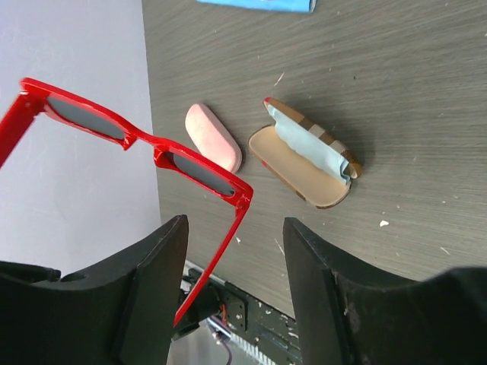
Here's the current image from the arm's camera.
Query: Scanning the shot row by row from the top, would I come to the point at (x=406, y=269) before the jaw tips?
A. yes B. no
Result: B
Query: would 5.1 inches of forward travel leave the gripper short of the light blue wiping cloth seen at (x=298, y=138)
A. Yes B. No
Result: A
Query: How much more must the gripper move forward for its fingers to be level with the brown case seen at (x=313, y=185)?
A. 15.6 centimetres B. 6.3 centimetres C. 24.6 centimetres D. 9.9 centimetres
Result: A
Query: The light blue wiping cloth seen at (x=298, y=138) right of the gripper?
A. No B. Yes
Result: B
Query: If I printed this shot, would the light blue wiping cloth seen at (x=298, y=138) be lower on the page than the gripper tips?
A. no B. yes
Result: A
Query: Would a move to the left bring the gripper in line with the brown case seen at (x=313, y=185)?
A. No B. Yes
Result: A
